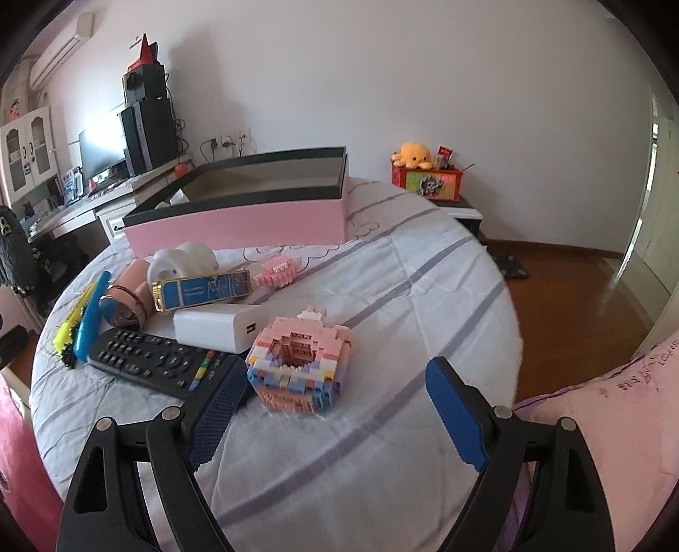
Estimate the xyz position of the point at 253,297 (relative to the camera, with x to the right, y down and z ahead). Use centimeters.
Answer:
(-6.3, 0.6, 19.8)

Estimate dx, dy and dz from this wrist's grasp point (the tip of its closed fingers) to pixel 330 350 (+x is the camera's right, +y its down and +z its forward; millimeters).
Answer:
(-3, -7, -2)

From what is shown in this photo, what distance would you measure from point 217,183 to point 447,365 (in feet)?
1.61

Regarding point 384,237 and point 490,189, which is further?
point 490,189

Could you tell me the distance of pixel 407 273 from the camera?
0.679 feet

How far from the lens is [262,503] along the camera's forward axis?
0.08 meters

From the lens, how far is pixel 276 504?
8.3cm

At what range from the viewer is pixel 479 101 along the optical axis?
965mm

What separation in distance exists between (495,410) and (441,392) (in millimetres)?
26

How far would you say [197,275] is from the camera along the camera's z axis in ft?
0.59

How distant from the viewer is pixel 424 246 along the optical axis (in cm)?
23.6

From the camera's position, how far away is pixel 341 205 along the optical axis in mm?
230

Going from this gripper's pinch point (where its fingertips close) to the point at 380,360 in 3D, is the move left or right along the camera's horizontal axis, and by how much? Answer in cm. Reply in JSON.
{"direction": "right", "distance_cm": 2.5}

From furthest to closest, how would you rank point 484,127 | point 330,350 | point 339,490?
point 484,127, point 330,350, point 339,490

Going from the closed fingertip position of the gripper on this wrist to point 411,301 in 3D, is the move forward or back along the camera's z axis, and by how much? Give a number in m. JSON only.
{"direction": "forward", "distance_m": 0.052}

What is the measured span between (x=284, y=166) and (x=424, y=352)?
400mm

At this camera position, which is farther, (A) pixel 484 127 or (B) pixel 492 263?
(A) pixel 484 127

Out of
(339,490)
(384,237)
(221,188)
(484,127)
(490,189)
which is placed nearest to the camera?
(339,490)

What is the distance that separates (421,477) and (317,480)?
47mm

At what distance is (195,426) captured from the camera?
0.206ft

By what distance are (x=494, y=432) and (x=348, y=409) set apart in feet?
0.25

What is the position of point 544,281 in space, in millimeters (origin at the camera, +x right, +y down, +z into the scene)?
(1329, -58, 1267)

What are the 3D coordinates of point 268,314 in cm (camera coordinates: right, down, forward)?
(-4.7, 1.7, 18.1)

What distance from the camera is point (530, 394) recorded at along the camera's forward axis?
0.77 metres

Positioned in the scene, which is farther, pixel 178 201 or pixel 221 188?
pixel 221 188

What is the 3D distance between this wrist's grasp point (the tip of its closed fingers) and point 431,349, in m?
0.06

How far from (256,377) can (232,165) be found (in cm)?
43.2
